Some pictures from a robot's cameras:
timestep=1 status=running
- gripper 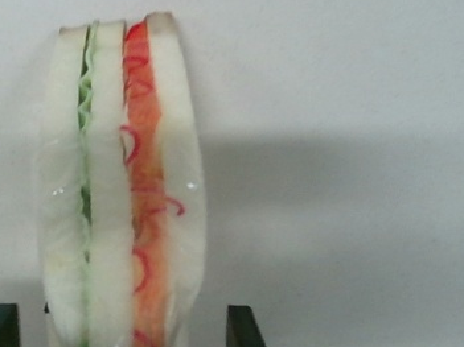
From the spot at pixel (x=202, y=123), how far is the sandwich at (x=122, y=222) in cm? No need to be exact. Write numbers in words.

eight centimetres

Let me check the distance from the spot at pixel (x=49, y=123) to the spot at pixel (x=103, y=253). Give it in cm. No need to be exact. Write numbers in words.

four centimetres

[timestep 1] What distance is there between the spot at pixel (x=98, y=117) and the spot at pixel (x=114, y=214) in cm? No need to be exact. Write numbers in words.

three centimetres

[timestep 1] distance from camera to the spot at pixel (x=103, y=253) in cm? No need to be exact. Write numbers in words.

fifteen centimetres

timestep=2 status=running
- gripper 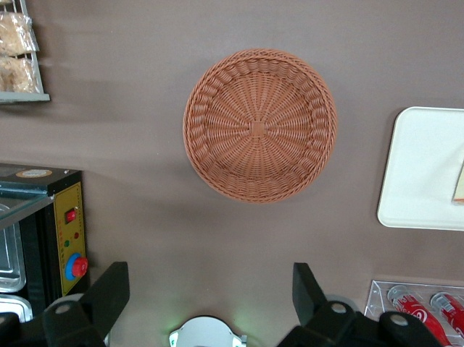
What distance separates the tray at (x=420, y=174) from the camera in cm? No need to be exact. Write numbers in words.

sixty centimetres

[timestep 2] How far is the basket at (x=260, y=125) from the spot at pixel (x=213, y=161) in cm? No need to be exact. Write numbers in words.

twelve centimetres

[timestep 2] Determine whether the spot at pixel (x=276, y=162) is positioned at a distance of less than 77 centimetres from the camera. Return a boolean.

true

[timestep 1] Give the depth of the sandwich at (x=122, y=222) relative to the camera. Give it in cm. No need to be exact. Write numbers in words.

fifteen centimetres

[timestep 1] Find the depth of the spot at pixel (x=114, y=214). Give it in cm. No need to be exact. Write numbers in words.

fifteen centimetres

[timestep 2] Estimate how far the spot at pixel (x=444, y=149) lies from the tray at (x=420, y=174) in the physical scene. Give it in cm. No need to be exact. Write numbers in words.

seven centimetres

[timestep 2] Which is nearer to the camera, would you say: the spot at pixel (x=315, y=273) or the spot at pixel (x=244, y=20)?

the spot at pixel (x=244, y=20)

